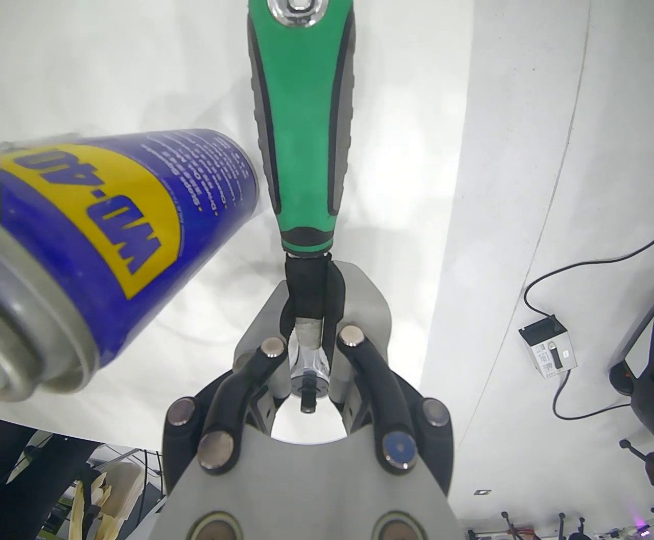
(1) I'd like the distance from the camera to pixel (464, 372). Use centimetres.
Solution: I'd say 95.1 cm.
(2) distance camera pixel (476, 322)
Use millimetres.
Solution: It's 836 mm away.
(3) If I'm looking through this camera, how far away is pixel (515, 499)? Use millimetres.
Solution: Pixel (515, 499) sits about 1384 mm away.
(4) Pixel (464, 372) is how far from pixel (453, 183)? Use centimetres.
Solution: That's roughly 108.6 cm.
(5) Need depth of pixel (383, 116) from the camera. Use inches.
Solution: Close to 3.5 in.
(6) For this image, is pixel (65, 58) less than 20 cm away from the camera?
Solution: yes
